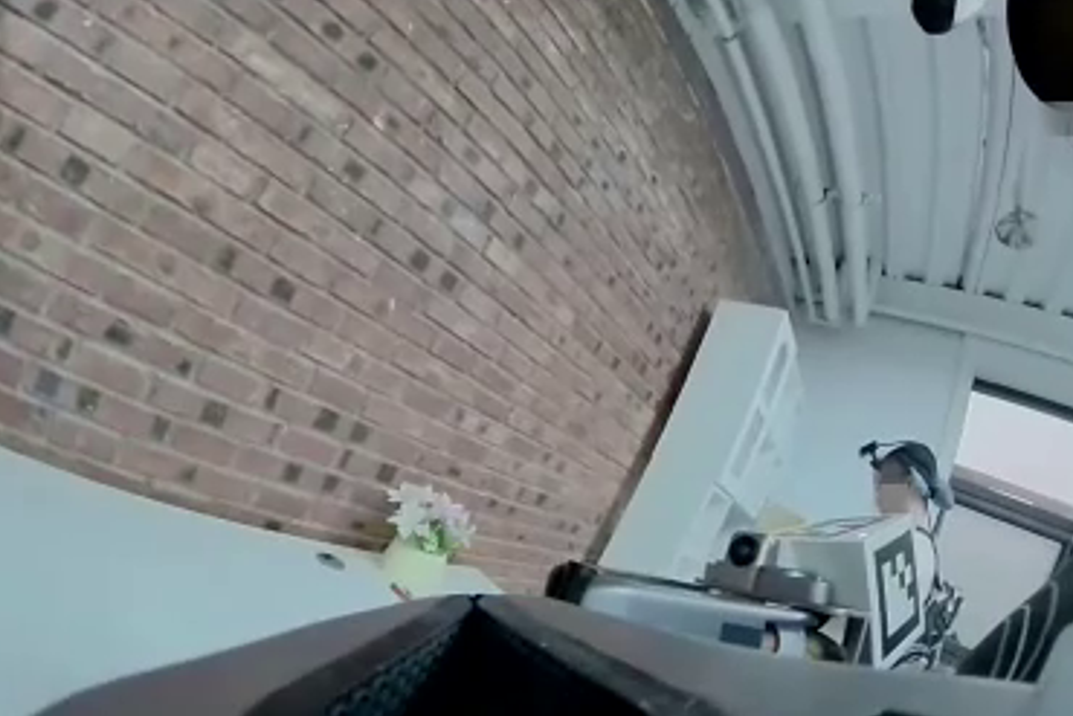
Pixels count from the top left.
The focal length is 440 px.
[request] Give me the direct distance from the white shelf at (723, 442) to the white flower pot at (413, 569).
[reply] about 1.076 m
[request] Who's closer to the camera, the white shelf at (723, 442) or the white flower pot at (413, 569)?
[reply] the white flower pot
